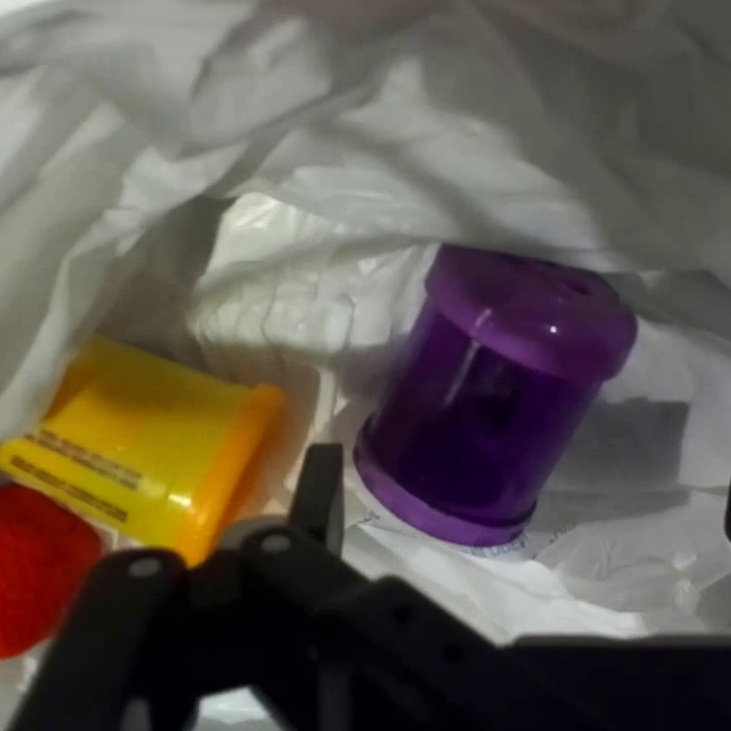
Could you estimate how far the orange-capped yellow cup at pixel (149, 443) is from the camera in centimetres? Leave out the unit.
16
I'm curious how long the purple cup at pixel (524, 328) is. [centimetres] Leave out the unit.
6
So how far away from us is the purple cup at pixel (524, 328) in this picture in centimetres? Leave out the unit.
14
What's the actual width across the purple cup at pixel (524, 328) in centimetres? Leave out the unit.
4
